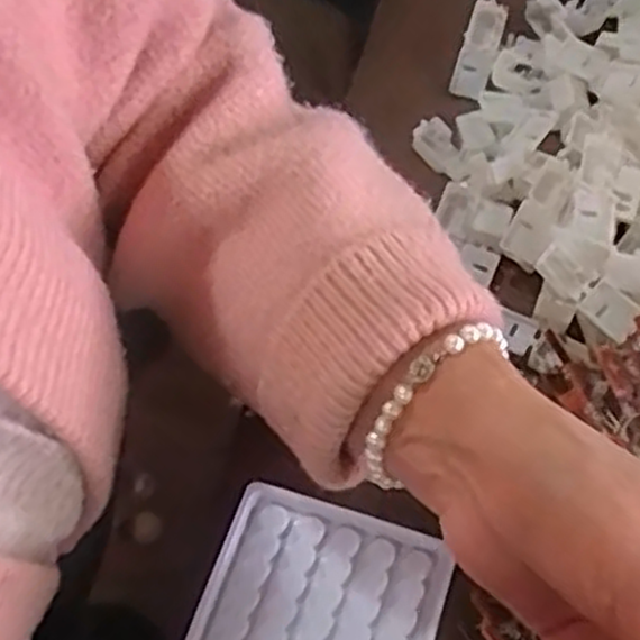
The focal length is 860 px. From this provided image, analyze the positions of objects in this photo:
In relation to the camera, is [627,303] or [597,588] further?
[627,303]

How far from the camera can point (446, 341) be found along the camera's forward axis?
0.28 m

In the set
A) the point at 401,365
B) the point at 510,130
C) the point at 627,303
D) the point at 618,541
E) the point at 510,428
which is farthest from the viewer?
the point at 510,130

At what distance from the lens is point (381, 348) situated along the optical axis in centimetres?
28.1

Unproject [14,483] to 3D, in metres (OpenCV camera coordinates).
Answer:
(-0.100, 0.054, 0.288)

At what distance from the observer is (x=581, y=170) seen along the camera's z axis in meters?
0.42

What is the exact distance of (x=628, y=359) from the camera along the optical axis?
0.35 metres

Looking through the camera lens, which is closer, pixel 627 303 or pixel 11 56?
pixel 11 56

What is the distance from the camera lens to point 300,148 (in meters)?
0.32

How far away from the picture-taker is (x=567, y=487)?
0.784 ft

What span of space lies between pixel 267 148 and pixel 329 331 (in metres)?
0.08

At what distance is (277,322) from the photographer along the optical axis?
308 mm

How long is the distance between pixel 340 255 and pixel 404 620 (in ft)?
0.51

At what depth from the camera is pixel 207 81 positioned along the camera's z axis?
0.35m

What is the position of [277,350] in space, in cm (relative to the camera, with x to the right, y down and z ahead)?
(-1.5, 1.1, 30.9)

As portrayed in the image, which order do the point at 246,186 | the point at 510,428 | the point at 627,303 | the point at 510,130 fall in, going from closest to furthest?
the point at 510,428, the point at 246,186, the point at 627,303, the point at 510,130

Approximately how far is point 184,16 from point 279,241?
0.323 ft

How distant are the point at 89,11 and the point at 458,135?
22.0 centimetres

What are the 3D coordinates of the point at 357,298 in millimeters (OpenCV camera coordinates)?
(13, -7, 291)

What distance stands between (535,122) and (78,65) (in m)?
0.24

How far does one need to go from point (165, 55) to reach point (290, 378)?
137 mm

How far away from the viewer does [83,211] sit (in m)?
0.34

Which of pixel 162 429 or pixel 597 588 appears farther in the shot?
pixel 162 429
